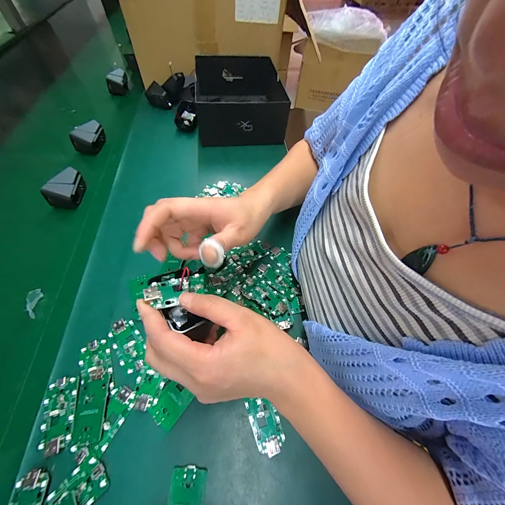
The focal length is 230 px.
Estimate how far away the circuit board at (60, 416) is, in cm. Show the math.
Edges: (62, 377), (52, 455)
True span ~ 7.9 cm
Apparent span = sqrt((62 - 52)**2 + (455 - 377)**2) = 79 px
Depth = focal length * true span / apparent span = 230 * 7.9 / 79 = 23.0 cm
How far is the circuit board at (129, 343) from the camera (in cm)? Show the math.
Edges: (117, 320), (139, 371)
True span ~ 6.5 cm
Apparent span = sqrt((139 - 117)**2 + (371 - 320)**2) = 56 px
Depth = focal length * true span / apparent span = 230 * 6.5 / 56 = 26.7 cm
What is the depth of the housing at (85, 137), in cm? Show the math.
Edges: (73, 146), (105, 133)
True span ~ 7.0 cm
Apparent span = sqrt((105 - 73)**2 + (146 - 133)**2) = 35 px
Depth = focal length * true span / apparent span = 230 * 7.0 / 35 = 46.0 cm
